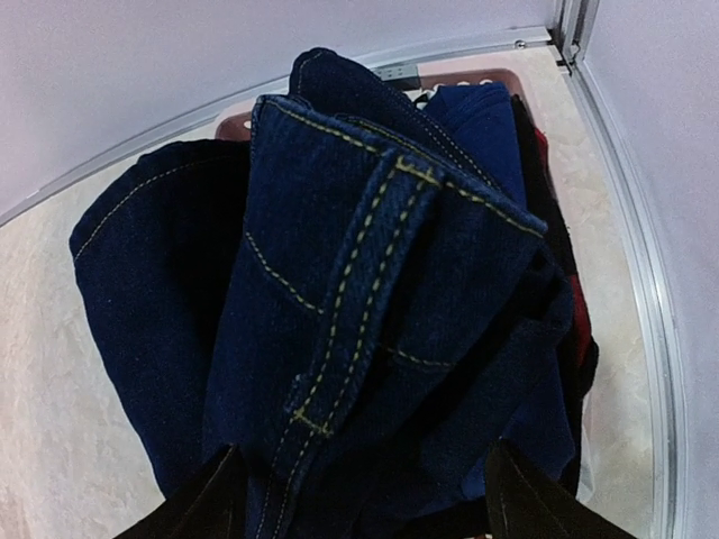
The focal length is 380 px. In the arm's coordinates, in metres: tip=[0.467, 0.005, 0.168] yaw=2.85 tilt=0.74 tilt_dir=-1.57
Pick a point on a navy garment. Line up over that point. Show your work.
Navy garment: at (478, 119)
Going straight down, the gripper lands at: (365, 465)
Gap right in the picture ≈ 0.044 m
Gap up in the picture ≈ 0.135 m
Picture right, in the arm's axes = (cos(yaw), sin(yaw)) = (cos(2.85), sin(2.85)) = (-0.958, 0.287)
Picture up, in the arm's axes = (-sin(yaw), cos(yaw)) = (-0.287, -0.958)
Move = gap right · picture right + gap up · picture up = 0.044 · (-0.958, 0.287) + 0.135 · (-0.287, -0.958) = (-0.081, -0.117) m
Target = tip + move = (0.467, 0.005) + (-0.081, -0.117) = (0.386, -0.112) m
Distance to move = √((-0.081)² + (-0.117)²) = 0.142 m
Lined up before moving (within 0.02 m)? 0.142 ≥ 0.02, so no
